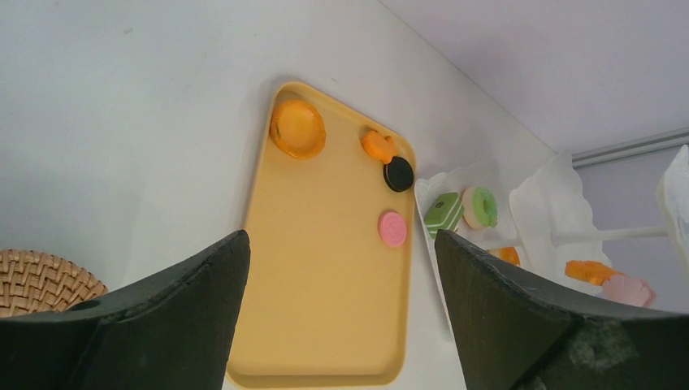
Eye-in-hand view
Q1. Which side of the image should the green donut move toward to become horizontally centred?
A1. left

Q2. Tell me which is farther from the gripper's fingertips, the green striped square or the pink round near x=392, y=228.
A2. the green striped square

Q3. If the robot picked up the pink round near x=392, y=228 and carried it over to the small orange pastry, would it move up or down in the image?
A3. up

